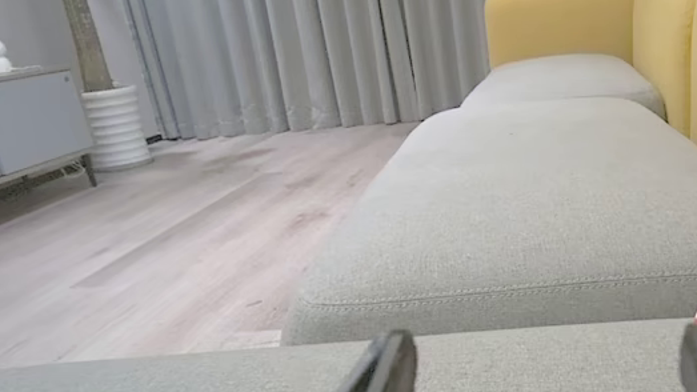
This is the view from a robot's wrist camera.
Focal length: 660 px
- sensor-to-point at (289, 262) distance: 6.0 feet
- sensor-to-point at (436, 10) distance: 12.1 feet
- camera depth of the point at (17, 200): 10.4 feet
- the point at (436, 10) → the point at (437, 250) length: 10.5 feet
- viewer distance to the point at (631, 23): 8.4 feet
